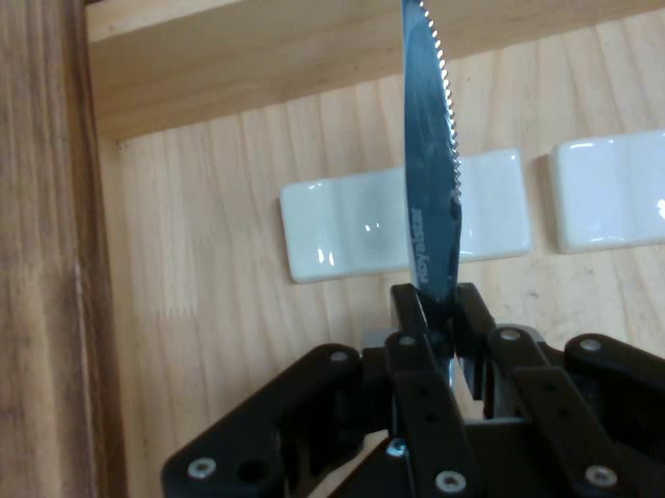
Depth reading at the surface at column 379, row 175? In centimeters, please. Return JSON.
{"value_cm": 26.2}

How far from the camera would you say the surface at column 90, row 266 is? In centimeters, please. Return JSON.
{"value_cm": 19.8}

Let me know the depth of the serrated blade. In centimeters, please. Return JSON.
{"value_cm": 17.9}

